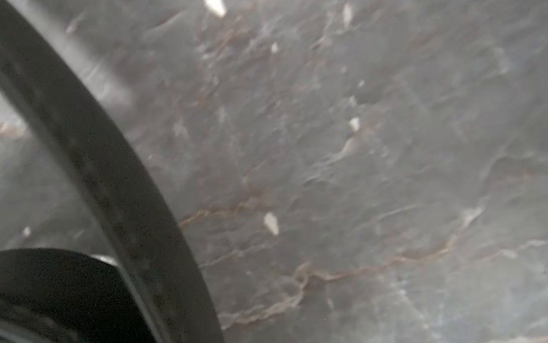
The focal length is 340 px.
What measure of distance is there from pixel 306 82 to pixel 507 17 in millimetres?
49

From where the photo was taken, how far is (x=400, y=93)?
0.100m

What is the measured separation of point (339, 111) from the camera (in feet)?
0.324

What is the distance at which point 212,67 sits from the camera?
9.5cm

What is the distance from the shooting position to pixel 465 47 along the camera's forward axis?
100 millimetres

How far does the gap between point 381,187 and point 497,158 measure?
2.9 centimetres

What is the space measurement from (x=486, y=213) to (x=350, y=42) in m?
0.057

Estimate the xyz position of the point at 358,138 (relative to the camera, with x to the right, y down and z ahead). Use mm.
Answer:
(21, -7, 100)

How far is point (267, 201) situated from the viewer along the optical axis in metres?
0.099

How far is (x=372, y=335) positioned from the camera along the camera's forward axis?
0.106 metres

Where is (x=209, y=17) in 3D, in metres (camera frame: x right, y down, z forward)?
(-0.017, -0.036, 0.093)

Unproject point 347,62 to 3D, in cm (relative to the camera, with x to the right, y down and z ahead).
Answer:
(1.7, -2.5, 9.7)

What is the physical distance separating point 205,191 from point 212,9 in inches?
1.73

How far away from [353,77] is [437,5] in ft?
0.078

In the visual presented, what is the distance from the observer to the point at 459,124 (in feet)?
0.333

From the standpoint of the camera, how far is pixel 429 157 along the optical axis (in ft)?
0.334

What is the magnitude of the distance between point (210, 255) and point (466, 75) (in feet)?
0.262

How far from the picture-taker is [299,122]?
0.098 metres
